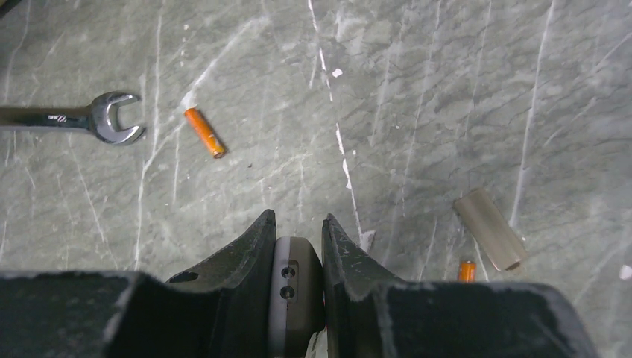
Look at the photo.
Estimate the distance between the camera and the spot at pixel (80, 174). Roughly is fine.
27 cm
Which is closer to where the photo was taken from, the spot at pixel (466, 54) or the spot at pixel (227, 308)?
the spot at pixel (227, 308)
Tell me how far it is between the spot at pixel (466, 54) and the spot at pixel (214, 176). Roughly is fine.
21 cm
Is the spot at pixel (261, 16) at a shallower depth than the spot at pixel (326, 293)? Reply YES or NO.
NO
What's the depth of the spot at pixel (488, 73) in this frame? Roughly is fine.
23 cm
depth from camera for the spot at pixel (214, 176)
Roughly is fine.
26 cm
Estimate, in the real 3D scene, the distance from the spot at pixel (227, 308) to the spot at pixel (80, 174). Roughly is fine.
28 cm
